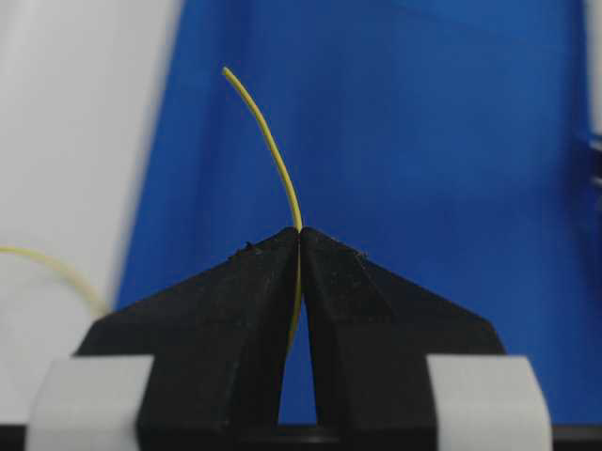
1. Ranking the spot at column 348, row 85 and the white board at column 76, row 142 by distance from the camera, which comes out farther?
The spot at column 348, row 85
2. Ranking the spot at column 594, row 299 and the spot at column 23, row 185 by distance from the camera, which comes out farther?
The spot at column 594, row 299
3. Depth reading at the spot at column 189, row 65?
359 millimeters
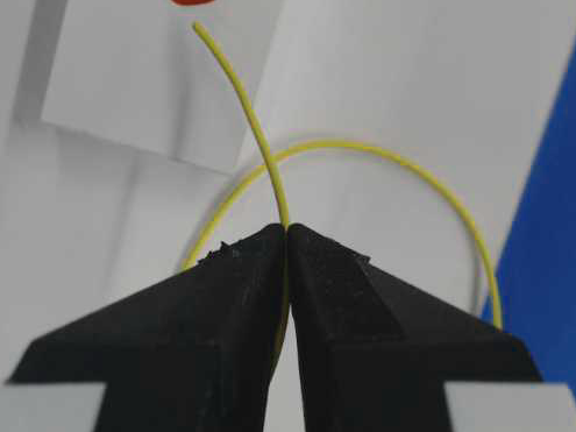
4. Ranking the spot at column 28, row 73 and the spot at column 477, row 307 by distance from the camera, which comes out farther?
The spot at column 477, row 307
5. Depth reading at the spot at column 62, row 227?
222 millimeters
